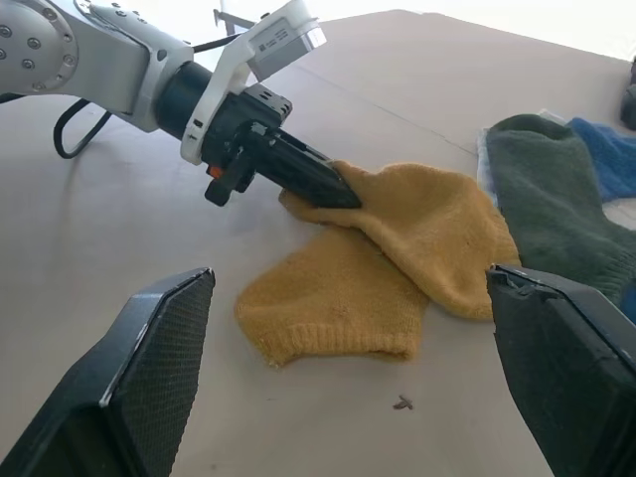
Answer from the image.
How far into the scene is the point at x=407, y=450, counting from the camera? Tell me briefly. 0.159 m, roughly.
What depth would a depth sensor at the camera report for the point at x=434, y=203? Tell me briefly. It's about 0.241 m away.
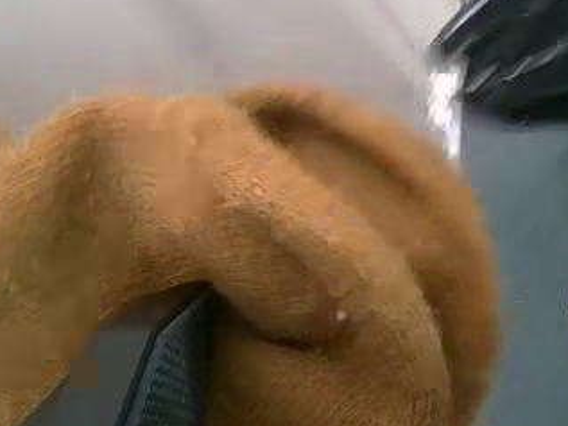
How far into the scene is the point at x=104, y=120, counting from the camera? Tell me briefly. 0.102 m, roughly.
What depth would a depth sensor at the camera report for the point at x=389, y=299? Tell me briefly. It's about 0.084 m away.
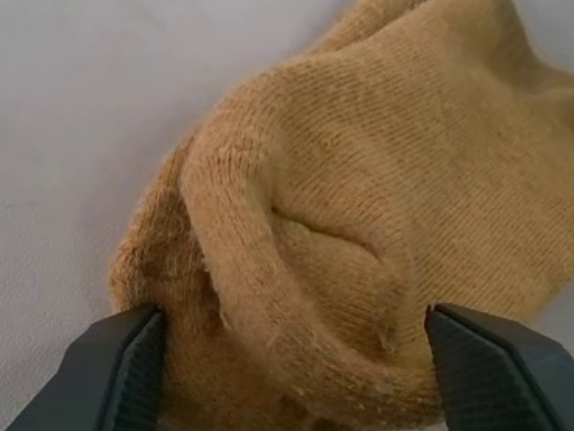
How far into the scene is the point at x=36, y=216, counting from the camera? Tell me briefly. 0.098 m, roughly.
What depth would a depth sensor at the camera report for the point at x=336, y=306? Tell me briefly. It's about 0.108 m away.
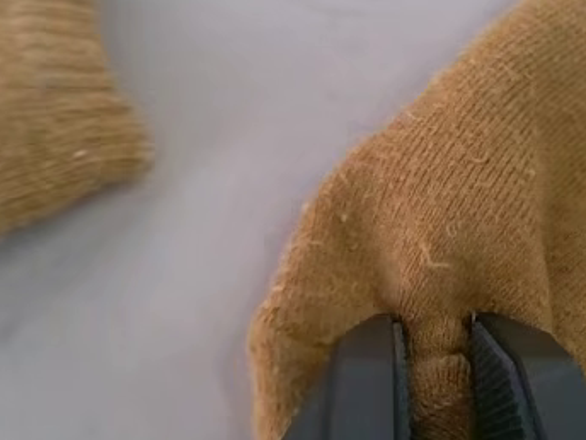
How far into the scene is the point at x=154, y=292, counting from the camera? Tell me briefly. 0.104 m, roughly.
What depth would a depth sensor at the camera report for the point at x=254, y=278? Tell me briefly. It's about 0.104 m away.
